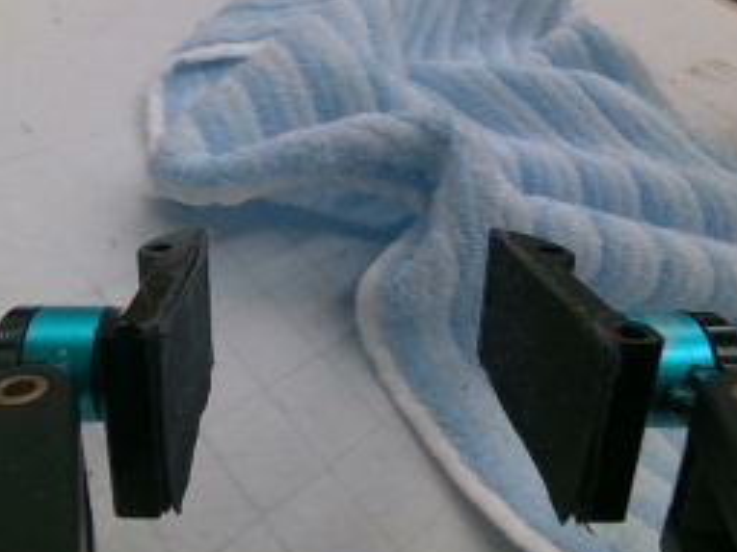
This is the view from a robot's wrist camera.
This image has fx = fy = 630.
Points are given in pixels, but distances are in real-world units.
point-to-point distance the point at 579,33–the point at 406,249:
6.2 inches.
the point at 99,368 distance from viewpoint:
2.8 inches.
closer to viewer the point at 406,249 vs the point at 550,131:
The point at 406,249.
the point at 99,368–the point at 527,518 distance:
4.7 inches.
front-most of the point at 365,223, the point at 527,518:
The point at 527,518.
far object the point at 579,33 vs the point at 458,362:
The point at 579,33.
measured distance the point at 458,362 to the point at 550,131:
4.3 inches.
